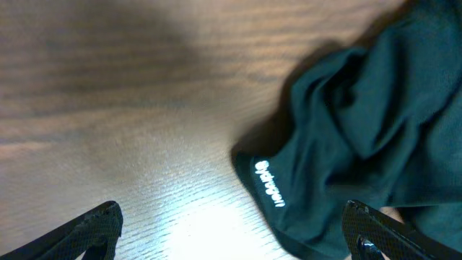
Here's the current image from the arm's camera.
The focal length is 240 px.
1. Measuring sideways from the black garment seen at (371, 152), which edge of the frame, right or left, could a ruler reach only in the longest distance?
left
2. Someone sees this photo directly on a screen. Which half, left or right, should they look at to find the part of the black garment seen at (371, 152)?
right
